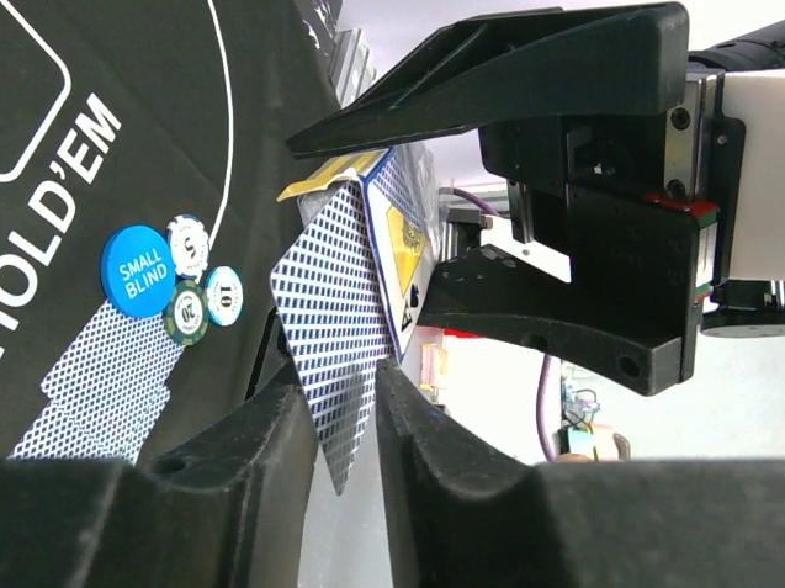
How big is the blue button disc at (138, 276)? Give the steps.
Physical span ≈ 4.9 cm
Opposite edges: (138, 226), (138, 317)
Span in the image = 317 − 226 = 91 px
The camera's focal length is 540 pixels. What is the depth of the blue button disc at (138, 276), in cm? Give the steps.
Depth = focal length × physical span ÷ span in the image = 540 × 4.9 ÷ 91 = 29.1 cm
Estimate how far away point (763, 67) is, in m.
0.17
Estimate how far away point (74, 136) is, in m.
0.25
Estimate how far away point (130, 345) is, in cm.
28.5
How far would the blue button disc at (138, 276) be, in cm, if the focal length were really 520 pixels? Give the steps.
Depth = focal length × physical span ÷ span in the image = 520 × 4.9 ÷ 91 = 28.0 cm
